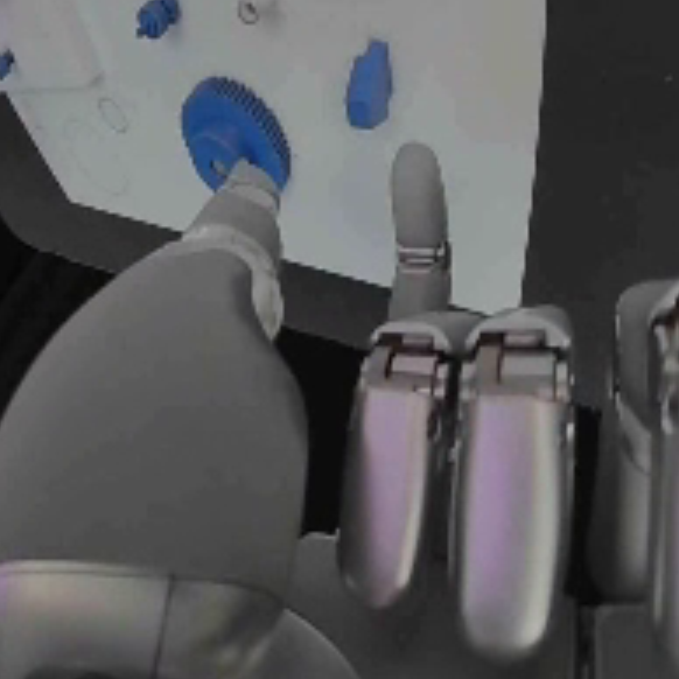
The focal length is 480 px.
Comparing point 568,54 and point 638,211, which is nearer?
point 568,54

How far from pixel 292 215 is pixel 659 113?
18.2 cm

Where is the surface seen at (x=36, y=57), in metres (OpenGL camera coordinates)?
(-0.182, 0.131, -0.225)

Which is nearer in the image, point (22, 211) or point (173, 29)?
point (173, 29)

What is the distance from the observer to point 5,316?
1017 millimetres

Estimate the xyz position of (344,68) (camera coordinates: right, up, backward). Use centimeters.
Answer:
(0.2, 8.5, -17.1)

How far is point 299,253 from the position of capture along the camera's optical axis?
0.897ft

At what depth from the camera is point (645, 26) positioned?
11.5cm

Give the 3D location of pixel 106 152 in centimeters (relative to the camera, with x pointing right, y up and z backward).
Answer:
(-16.2, 10.1, -29.1)

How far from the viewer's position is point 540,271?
0.675 feet

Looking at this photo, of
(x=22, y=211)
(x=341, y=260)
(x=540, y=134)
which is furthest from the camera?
(x=22, y=211)

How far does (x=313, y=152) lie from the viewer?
0.212 metres

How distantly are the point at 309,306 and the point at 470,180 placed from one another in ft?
0.534

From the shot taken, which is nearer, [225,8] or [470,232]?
[225,8]

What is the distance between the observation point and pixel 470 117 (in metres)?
0.165

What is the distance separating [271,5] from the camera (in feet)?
0.533

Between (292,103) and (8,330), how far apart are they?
1.133m

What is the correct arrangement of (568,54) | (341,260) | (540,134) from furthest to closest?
(341,260) > (540,134) > (568,54)

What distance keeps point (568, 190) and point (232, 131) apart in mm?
146

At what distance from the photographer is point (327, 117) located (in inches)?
7.59

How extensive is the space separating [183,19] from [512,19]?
0.466ft

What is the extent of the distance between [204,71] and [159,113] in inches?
2.07

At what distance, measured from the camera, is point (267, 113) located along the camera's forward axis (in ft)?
0.661
